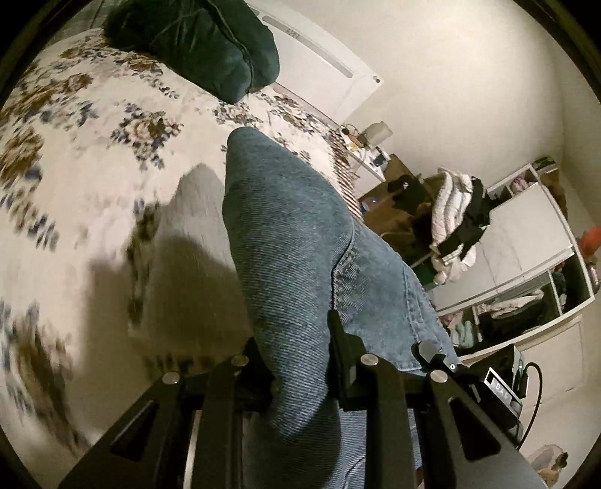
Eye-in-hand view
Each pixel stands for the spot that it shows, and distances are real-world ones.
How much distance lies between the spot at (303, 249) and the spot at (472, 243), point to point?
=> ~191.6 centimetres
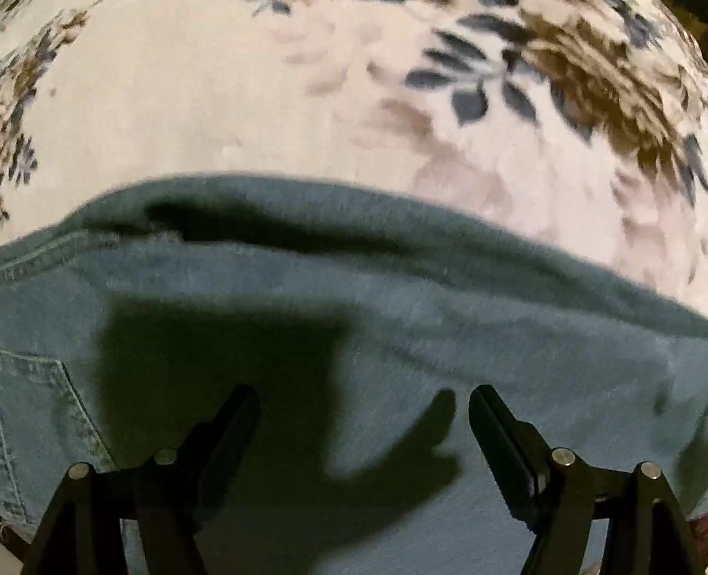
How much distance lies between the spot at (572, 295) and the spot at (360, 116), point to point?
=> ~12.4 centimetres
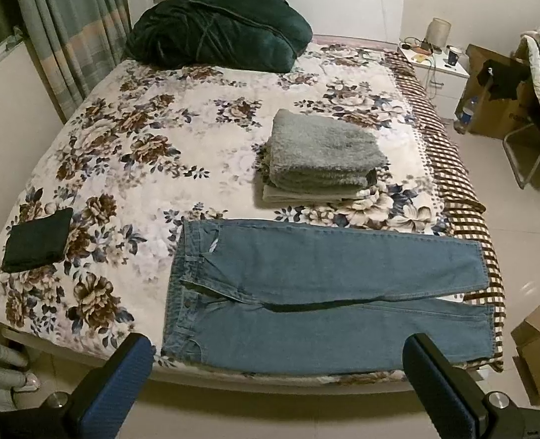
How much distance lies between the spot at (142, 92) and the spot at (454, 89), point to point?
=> ~186.6 centimetres
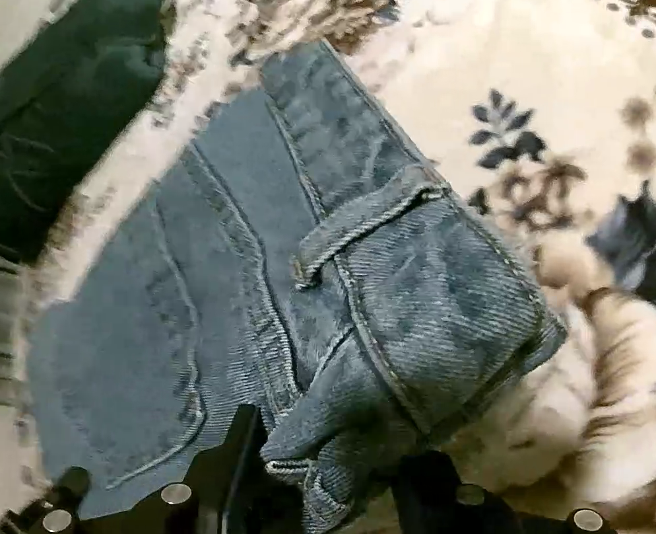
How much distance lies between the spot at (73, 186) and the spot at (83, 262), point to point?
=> ~27.0 centimetres
